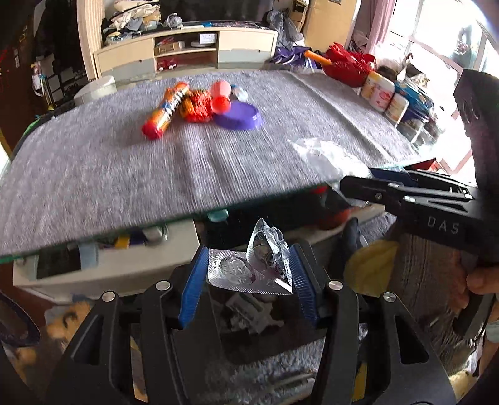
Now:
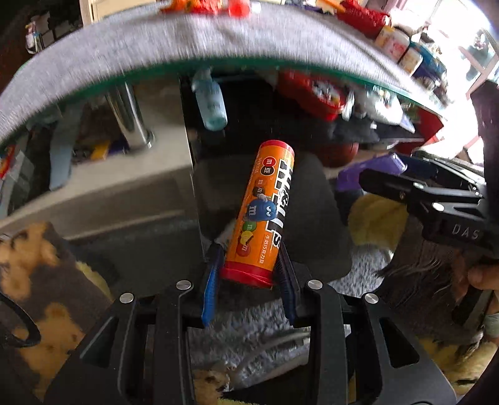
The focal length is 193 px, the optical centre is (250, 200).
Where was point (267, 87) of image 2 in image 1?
hidden
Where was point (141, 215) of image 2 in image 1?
hidden
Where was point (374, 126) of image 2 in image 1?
hidden
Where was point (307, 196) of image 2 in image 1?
hidden
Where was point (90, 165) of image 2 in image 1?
[114, 252]
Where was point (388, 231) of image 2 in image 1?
[378, 285]
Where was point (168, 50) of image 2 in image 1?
[172, 200]
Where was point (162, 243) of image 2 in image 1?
hidden
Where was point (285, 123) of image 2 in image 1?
[280, 205]
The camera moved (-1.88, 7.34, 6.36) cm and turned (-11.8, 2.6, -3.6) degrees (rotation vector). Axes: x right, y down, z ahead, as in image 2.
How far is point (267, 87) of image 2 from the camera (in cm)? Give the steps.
Match in image 1: hidden, so can't triangulate
Depth by eye ~ 36.9 cm
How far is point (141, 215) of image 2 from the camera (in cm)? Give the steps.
Match in image 1: hidden, so can't triangulate
Depth by eye ~ 35.2 cm
